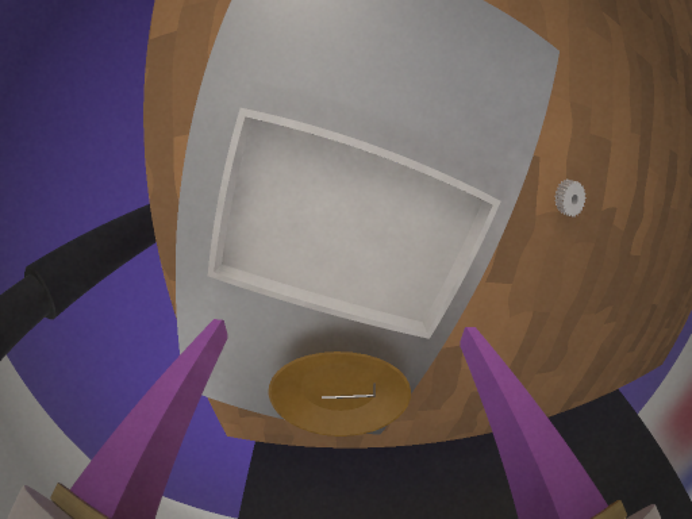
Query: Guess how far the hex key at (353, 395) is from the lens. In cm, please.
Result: In this image, the depth of the hex key at (353, 395) is roughly 27.7 centimeters.
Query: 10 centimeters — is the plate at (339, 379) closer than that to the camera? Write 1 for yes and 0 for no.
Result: 0
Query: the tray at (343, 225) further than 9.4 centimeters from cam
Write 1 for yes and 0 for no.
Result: 1
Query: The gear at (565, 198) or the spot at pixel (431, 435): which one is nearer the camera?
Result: Of the gear at (565, 198) and the spot at pixel (431, 435), nearest the camera position is the gear at (565, 198).
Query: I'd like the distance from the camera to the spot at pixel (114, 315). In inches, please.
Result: The estimated depth of the spot at pixel (114, 315) from the camera is 39.2 inches.
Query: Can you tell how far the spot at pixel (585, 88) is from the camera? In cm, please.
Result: In this image, the depth of the spot at pixel (585, 88) is roughly 15.1 centimeters.
